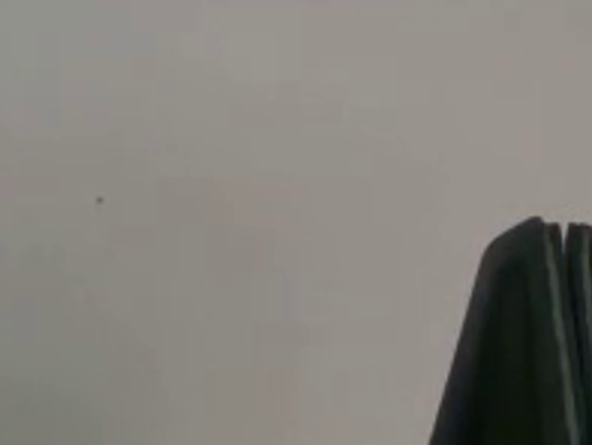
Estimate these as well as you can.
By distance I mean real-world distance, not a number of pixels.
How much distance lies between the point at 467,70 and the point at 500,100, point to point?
approx. 22 millimetres
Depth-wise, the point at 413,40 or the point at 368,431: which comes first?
the point at 368,431
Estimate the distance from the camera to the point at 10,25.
approx. 432 millimetres
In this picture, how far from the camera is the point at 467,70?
approx. 414 millimetres
